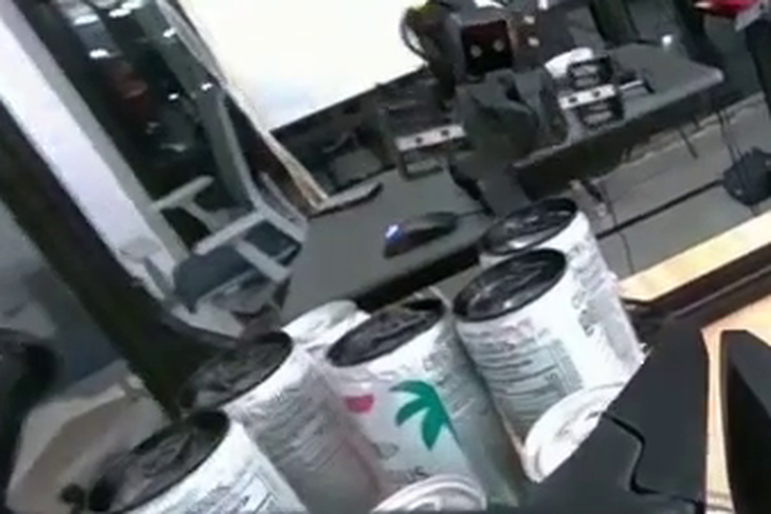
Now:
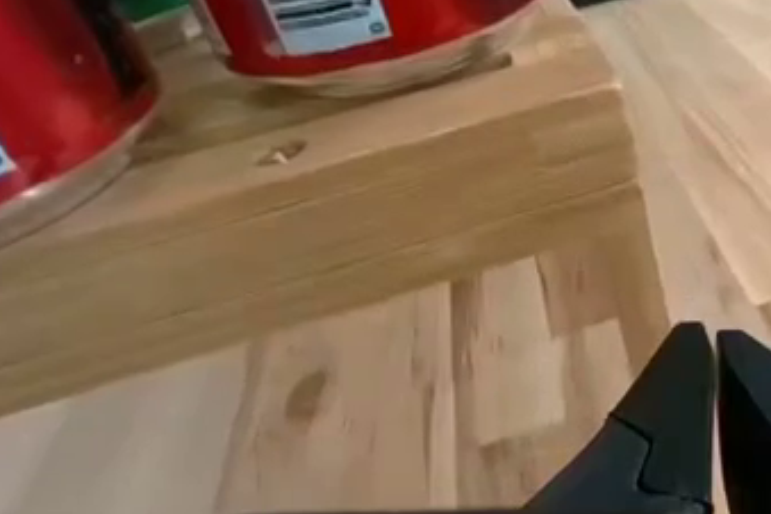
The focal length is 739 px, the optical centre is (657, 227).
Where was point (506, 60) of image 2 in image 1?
out of view
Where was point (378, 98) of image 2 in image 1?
out of view
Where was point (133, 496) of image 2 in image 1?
out of view
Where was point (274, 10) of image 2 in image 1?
out of view
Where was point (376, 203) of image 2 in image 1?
out of view
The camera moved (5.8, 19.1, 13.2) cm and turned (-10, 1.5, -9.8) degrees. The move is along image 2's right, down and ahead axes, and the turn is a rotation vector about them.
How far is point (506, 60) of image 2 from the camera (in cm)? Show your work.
In image 1: out of view, so can't triangulate
Depth by eye ≈ 13.2 cm
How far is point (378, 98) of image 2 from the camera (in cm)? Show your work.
In image 1: out of view, so can't triangulate
Depth by eye ≈ 12.7 cm
